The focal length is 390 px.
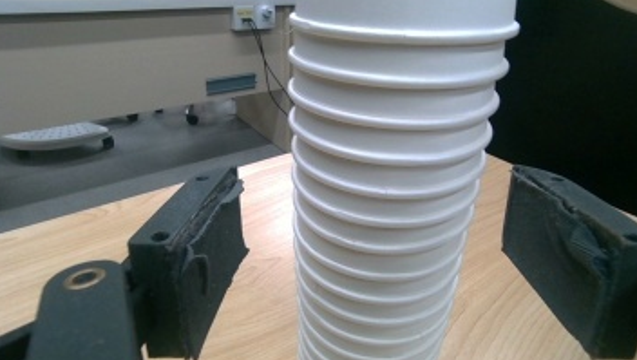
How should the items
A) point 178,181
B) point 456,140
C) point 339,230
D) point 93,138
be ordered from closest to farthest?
point 456,140 → point 339,230 → point 178,181 → point 93,138

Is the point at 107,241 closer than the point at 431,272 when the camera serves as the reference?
No

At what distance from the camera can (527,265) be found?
0.09 m

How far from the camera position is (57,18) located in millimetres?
1155

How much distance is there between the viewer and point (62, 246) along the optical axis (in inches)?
15.14

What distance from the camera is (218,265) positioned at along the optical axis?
84 mm

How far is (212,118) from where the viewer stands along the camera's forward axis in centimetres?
217.0

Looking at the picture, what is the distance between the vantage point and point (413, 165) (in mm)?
140

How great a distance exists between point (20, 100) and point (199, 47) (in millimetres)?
577

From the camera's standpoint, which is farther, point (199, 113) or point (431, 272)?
point (199, 113)

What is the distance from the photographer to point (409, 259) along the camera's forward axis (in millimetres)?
165

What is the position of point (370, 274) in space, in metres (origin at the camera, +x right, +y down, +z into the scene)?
(0.022, 0.040, 0.167)

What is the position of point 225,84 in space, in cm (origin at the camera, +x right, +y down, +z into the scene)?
(-36.5, -37.8, 154.0)

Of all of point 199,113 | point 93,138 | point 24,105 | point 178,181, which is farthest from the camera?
point 199,113

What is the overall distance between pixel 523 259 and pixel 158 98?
4.978ft

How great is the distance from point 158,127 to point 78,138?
0.39m

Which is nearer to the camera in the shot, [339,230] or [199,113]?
[339,230]

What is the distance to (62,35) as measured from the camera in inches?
46.58

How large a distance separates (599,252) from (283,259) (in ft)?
1.07

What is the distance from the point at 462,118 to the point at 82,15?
138.0 centimetres

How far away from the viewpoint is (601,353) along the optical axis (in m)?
0.07

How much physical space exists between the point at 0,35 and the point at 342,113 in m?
1.39

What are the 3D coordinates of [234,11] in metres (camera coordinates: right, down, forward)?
(-0.302, -0.607, 1.398)
